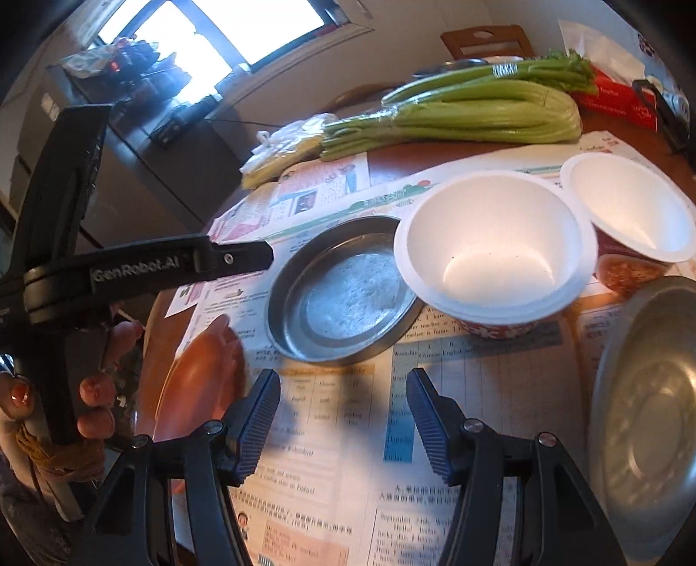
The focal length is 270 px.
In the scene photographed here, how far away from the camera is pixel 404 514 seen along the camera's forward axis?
10.5cm

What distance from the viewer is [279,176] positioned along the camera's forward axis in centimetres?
46.3

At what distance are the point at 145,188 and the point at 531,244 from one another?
98.1 centimetres

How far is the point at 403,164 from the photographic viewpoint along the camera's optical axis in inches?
11.43

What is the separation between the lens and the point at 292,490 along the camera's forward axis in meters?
0.141

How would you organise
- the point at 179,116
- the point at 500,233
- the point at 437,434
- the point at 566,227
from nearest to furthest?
1. the point at 437,434
2. the point at 566,227
3. the point at 500,233
4. the point at 179,116

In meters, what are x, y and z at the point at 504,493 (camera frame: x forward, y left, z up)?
(0.088, -0.077, -0.092)

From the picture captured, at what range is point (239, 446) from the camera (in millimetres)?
70

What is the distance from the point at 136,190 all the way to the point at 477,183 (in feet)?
3.182

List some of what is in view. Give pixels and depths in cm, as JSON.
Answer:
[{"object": "paper bowls", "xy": [496, 244], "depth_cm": 15.9}]

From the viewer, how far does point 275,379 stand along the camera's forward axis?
11.2 centimetres

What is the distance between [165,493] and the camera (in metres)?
0.054

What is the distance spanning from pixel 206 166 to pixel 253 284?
991 mm

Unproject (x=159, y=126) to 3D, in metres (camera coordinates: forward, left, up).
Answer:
(0.631, 0.680, 0.654)

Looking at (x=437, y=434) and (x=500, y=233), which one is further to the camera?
(x=500, y=233)

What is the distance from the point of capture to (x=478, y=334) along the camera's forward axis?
0.136m

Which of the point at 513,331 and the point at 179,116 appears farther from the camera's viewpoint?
the point at 179,116

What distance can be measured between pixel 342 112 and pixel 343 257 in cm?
119.0
